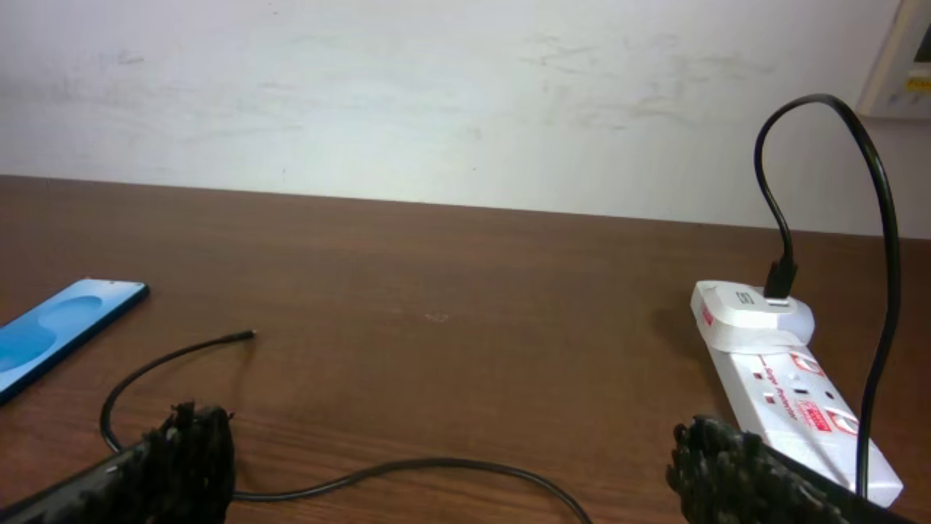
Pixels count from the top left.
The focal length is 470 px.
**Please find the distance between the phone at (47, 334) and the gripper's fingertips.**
~43.9 cm.

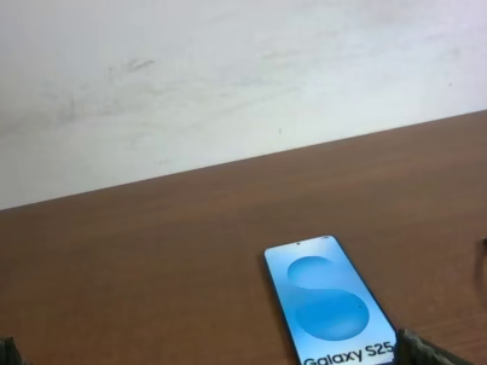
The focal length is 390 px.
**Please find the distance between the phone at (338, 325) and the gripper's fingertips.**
~23.4 cm.

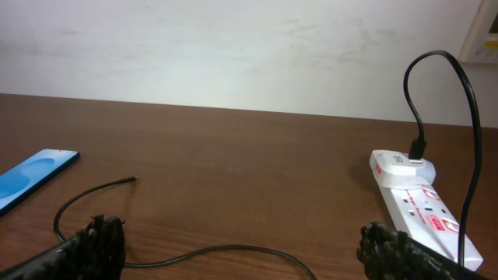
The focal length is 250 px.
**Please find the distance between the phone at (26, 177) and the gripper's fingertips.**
~43.7 cm.

